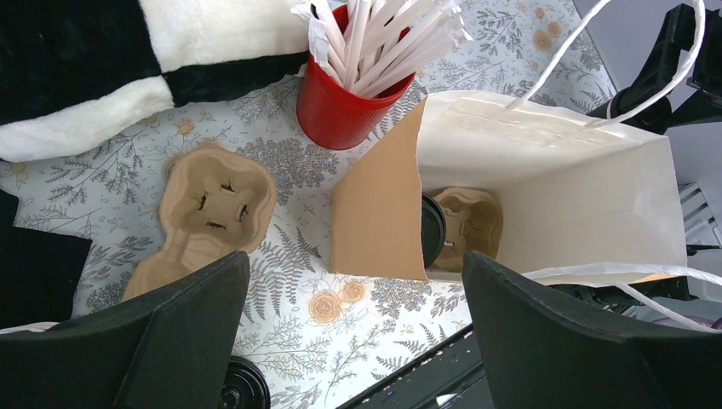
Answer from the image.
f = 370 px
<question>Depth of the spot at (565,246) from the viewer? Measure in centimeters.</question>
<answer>36.7 cm</answer>
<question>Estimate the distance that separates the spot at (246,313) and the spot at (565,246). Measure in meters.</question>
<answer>0.356 m</answer>
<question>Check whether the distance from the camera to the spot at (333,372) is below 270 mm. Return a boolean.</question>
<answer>false</answer>
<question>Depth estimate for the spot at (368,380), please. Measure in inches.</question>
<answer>17.9 in</answer>
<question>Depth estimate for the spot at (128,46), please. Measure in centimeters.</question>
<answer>30.1 cm</answer>
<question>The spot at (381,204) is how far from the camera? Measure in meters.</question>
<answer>0.278 m</answer>
